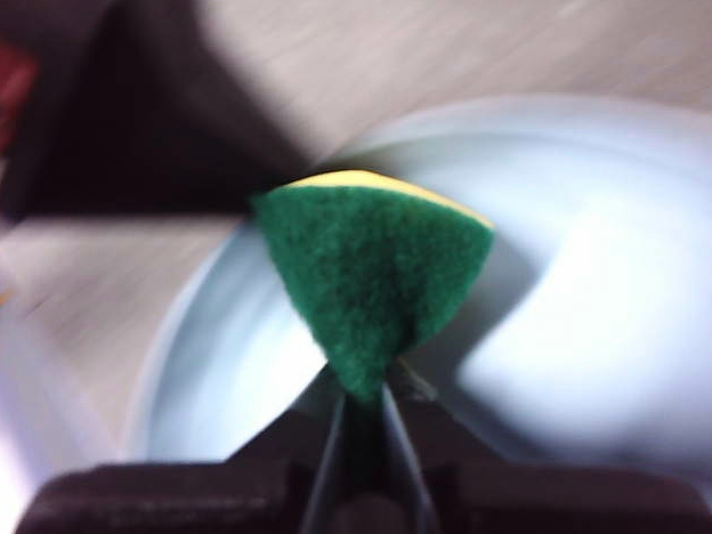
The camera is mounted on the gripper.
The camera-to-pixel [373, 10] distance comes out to 16.8 inches.
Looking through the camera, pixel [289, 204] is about 5.0 inches away.
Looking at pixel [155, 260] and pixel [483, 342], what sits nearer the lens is pixel [483, 342].
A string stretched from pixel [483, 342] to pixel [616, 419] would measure 2.4 inches.
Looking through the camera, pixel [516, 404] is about 8.7 inches away.
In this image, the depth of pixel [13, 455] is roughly 12.0 inches.
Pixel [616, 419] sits 8.2 inches from the camera.
